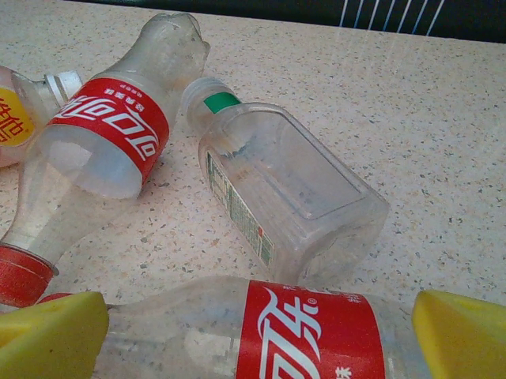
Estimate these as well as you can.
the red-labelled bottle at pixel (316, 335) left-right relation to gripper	right
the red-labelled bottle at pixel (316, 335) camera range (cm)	10.0
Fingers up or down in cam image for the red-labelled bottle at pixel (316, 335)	down
